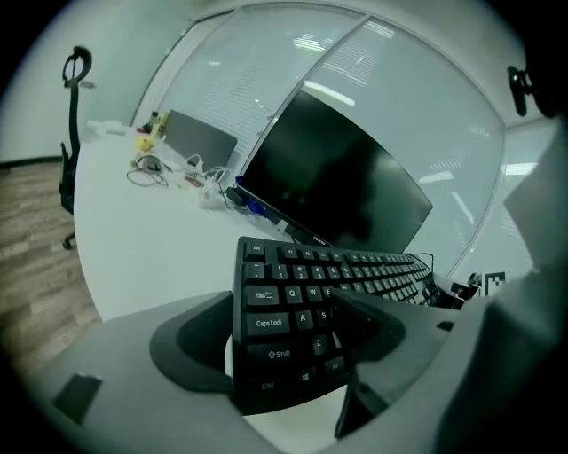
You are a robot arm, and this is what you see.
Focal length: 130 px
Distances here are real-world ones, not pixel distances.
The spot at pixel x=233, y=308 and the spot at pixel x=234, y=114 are 34.0 inches apart.
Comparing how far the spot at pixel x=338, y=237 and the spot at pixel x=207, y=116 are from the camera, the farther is the spot at pixel x=207, y=116.
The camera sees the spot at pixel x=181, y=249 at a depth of 9.3 inches.
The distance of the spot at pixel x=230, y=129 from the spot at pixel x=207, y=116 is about 9.5 inches.
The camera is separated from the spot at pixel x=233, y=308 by 3.4 inches.
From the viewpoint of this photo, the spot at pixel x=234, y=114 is 22.9 inches away.
